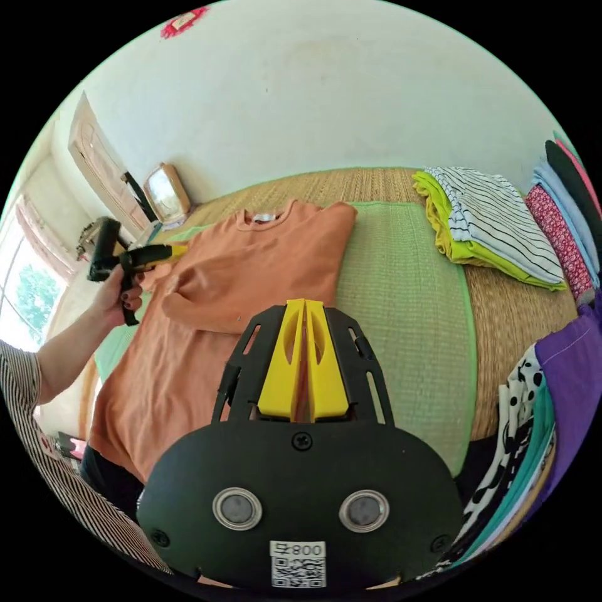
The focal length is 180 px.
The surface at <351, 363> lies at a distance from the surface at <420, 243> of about 12.2in.
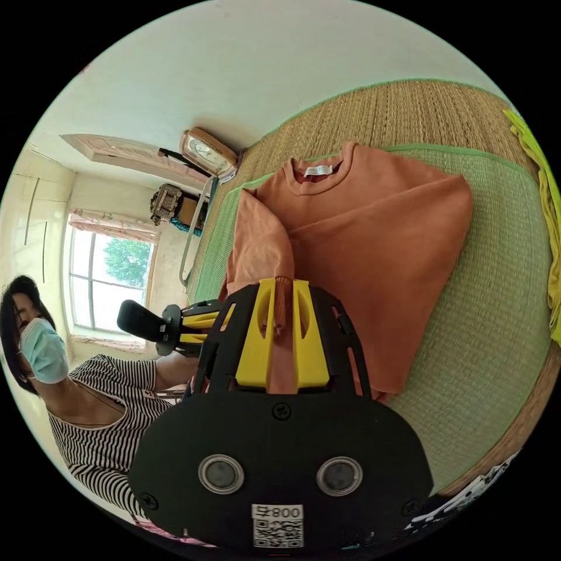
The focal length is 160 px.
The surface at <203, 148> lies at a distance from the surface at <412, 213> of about 42.6in.
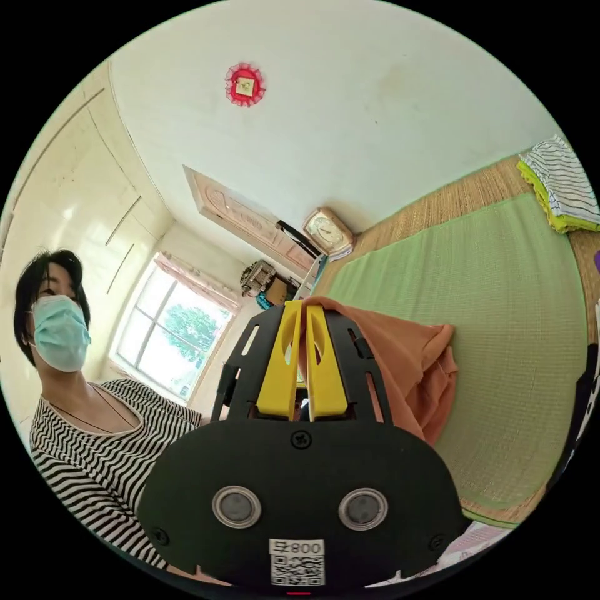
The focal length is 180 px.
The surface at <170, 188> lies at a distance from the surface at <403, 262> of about 120.8in.
